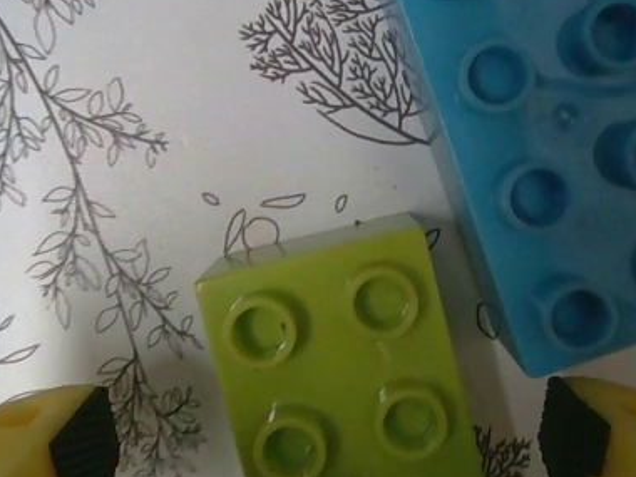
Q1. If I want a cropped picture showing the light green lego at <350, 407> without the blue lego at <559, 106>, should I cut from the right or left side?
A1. right

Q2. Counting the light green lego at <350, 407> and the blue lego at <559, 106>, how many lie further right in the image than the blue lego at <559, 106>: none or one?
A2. none

